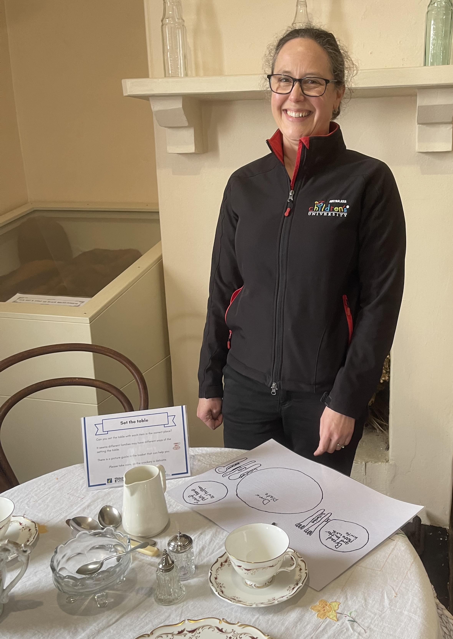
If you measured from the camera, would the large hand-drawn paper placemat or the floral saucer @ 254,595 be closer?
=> floral saucer
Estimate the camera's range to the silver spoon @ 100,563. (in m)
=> 1.52
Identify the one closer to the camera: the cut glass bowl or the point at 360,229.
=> cut glass bowl
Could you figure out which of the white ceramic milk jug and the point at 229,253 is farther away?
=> point at 229,253
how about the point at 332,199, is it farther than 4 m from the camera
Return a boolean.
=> false
